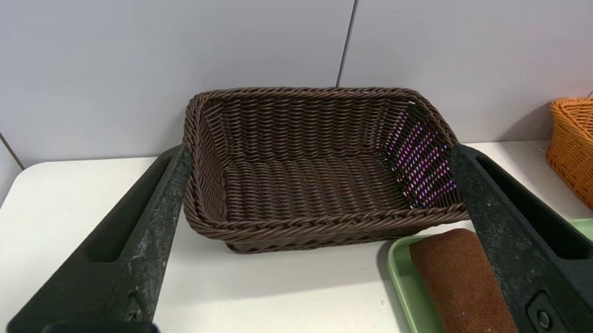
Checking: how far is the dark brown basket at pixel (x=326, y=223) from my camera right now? Somewhere near 0.312 m.
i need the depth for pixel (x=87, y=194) Its depth is about 0.419 m.
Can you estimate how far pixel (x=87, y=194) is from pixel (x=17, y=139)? Just about 0.108 m.
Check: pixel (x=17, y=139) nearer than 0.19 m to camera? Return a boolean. false
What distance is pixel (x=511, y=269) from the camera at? Somewhere near 0.088 m.
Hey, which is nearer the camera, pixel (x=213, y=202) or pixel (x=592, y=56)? That's pixel (x=213, y=202).
